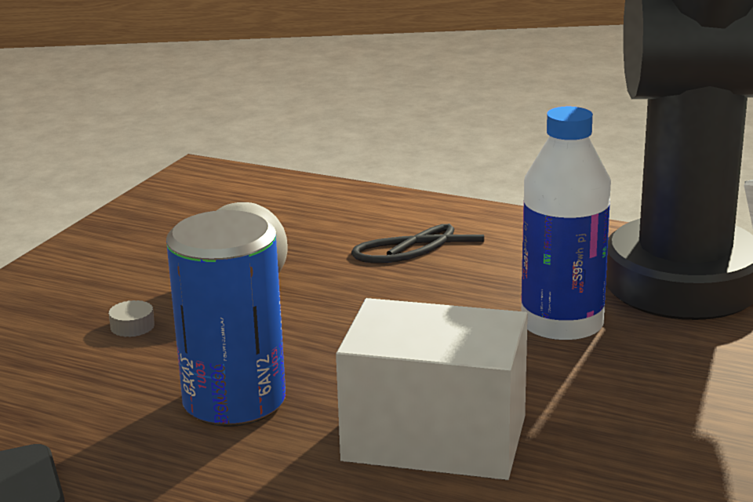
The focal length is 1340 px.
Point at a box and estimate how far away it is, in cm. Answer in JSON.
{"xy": [433, 387], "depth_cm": 76.3}
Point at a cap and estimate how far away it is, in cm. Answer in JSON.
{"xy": [131, 318], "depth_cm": 94.5}
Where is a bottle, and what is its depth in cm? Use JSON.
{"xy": [565, 230], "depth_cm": 89.4}
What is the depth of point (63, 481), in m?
0.788
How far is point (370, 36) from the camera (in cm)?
406.0
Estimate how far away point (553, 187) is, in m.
0.887
